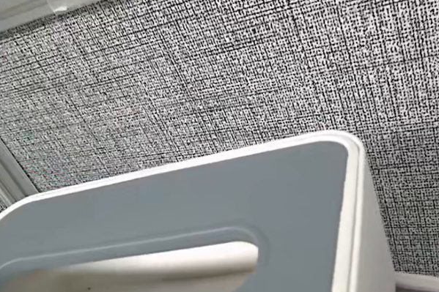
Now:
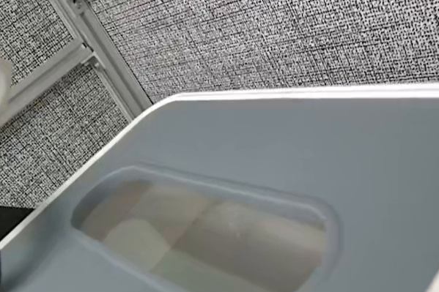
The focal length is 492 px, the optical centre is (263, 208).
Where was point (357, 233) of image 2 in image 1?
moved
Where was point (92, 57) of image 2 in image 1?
out of view
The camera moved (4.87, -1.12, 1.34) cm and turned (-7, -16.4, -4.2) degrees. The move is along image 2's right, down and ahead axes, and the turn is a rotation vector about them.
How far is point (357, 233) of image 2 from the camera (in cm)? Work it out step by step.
Same point in image 1: it moved, so can't triangulate
Depth ≈ 11.6 cm
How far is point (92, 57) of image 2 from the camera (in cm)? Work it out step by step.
Same point in image 1: out of view, so can't triangulate
Depth ≈ 80.5 cm
